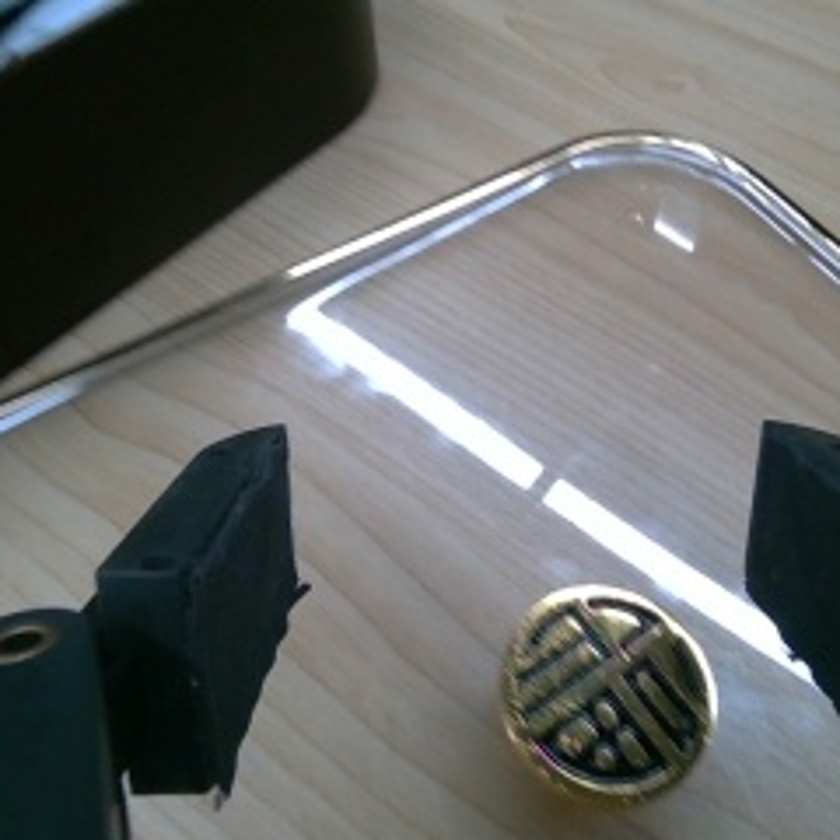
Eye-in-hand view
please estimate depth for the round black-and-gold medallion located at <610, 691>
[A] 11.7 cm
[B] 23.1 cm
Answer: A
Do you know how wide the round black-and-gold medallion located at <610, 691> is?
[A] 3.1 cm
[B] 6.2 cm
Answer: A
